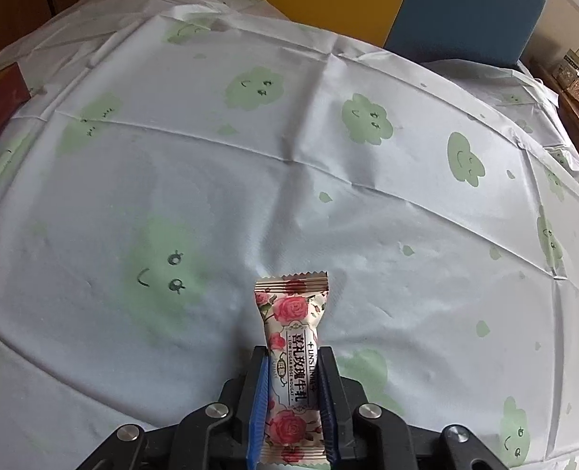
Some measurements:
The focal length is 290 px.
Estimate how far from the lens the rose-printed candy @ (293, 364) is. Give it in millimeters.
Approximately 103 millimeters
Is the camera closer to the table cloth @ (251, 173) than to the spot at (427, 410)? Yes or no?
No
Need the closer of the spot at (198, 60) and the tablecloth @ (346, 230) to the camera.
The tablecloth @ (346, 230)
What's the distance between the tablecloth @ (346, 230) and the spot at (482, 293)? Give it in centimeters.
Approximately 10.6 centimeters
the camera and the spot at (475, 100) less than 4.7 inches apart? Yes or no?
No
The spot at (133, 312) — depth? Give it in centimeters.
Approximately 12.5 centimeters
